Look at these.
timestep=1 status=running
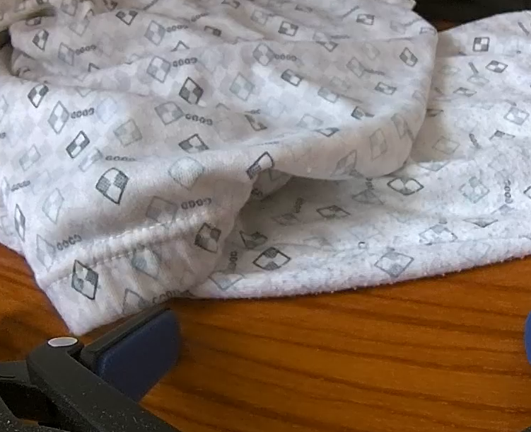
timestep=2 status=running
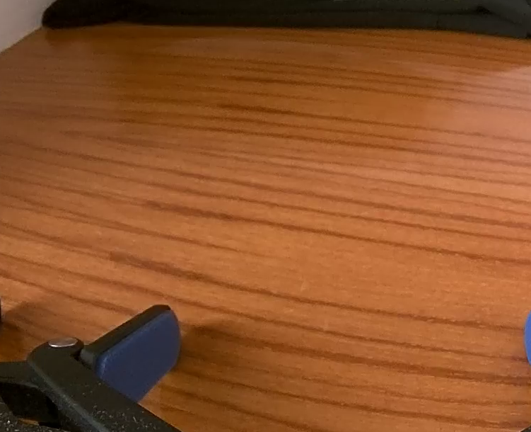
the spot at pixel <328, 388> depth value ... 147 mm
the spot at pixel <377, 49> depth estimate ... 296 mm
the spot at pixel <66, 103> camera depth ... 288 mm
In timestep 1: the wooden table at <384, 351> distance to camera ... 135 mm
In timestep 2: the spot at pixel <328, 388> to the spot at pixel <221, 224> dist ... 80 mm
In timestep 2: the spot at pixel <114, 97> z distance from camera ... 285 mm
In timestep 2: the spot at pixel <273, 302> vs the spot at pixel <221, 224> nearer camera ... the spot at pixel <273, 302>
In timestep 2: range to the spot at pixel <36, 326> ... 174 mm
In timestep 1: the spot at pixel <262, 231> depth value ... 167 mm
